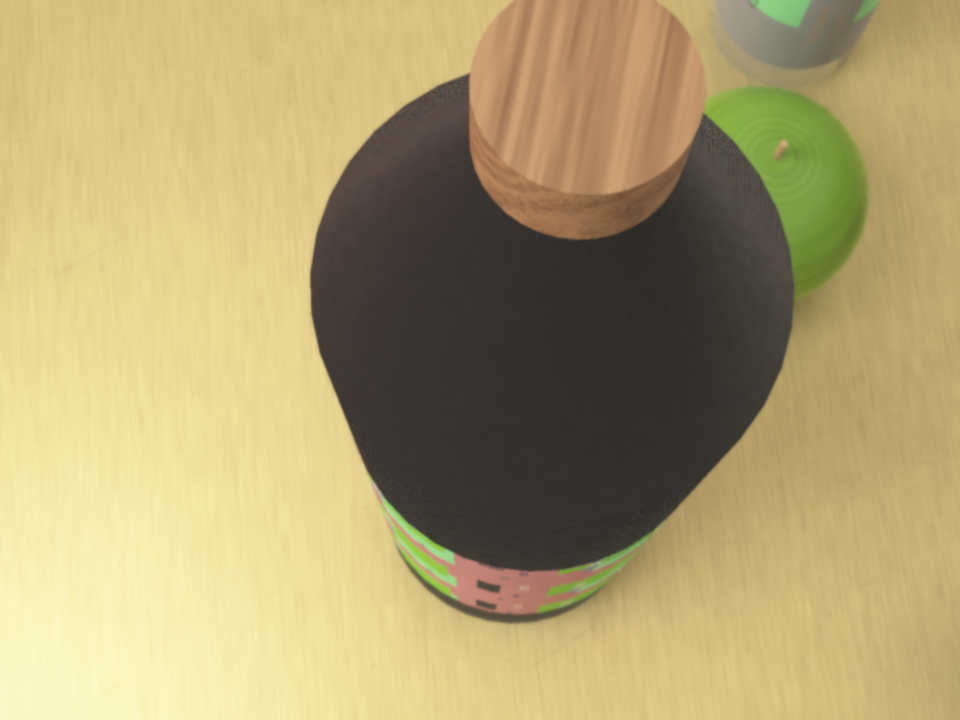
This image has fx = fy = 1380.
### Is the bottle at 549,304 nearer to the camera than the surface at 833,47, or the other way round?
The bottle at 549,304

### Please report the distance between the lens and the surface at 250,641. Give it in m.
0.462 m

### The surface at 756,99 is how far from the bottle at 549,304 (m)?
0.268 m

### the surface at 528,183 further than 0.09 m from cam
Yes

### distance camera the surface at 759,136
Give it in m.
0.437 m

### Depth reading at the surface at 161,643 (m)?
0.462 m

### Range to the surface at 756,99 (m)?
0.446 m

